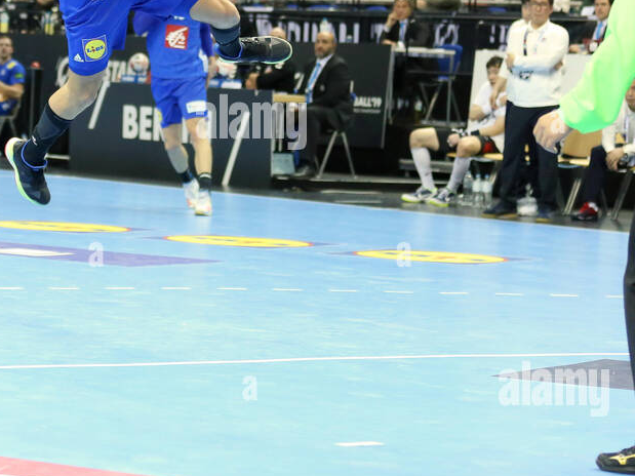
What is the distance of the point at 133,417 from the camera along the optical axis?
19.6 ft

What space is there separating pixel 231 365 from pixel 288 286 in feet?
9.67

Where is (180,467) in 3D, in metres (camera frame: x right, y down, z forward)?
(-0.44, 0.73, 5.17)

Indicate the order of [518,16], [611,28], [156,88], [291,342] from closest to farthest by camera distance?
[611,28] → [291,342] → [156,88] → [518,16]

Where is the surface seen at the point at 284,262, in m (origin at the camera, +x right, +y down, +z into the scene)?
(-0.23, 0.17, 11.54)

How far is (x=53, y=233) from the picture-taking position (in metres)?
12.9

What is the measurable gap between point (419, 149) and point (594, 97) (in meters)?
12.5

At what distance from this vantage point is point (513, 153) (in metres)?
16.6

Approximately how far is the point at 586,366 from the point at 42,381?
2503mm

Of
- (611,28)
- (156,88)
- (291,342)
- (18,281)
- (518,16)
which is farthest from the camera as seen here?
(518,16)

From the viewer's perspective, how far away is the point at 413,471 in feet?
17.2

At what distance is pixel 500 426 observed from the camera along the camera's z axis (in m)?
6.07

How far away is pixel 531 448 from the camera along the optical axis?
224 inches

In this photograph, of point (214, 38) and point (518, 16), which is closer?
point (214, 38)

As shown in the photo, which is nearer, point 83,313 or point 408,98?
point 83,313

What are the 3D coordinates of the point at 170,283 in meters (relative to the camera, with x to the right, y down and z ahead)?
(-0.91, 0.28, 10.03)

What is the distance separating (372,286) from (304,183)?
8.82 meters

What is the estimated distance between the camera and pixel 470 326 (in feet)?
28.6

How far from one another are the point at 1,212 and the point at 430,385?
27.4ft

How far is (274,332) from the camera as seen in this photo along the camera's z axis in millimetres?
8275

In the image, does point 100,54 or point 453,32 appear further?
point 453,32

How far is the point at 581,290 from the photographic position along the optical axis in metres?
10.6

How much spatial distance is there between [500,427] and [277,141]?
13.0 metres
